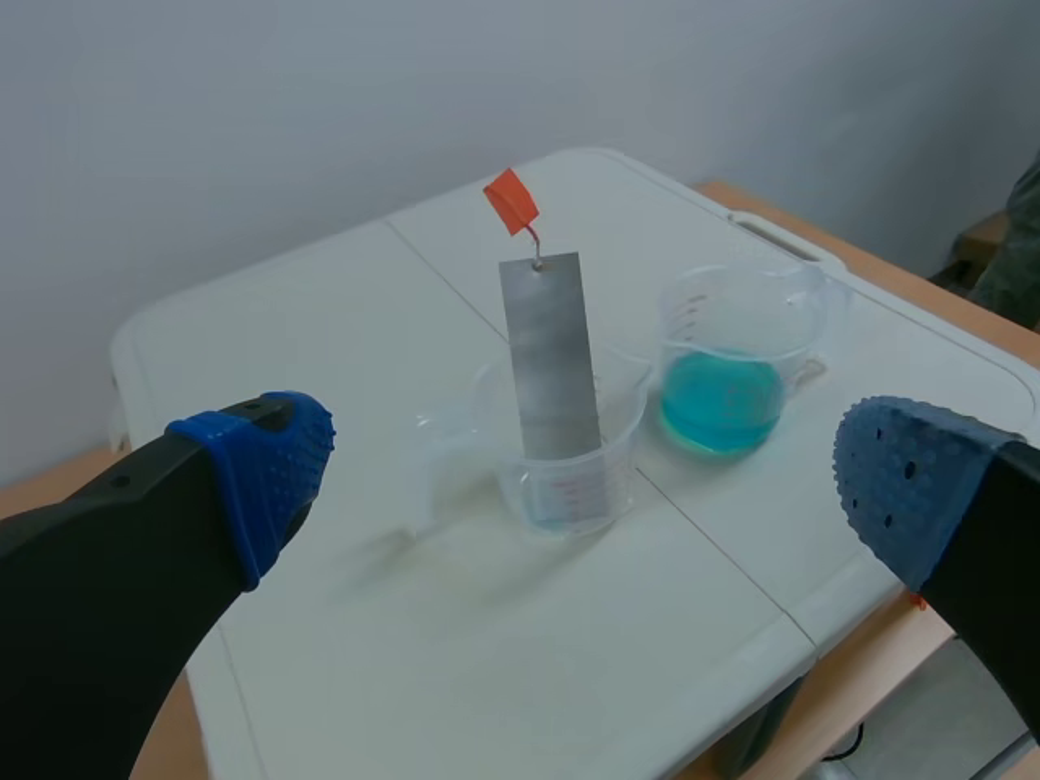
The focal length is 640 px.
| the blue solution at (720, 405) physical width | 2.8 inches. |
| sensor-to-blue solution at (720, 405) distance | 15.0 inches. |
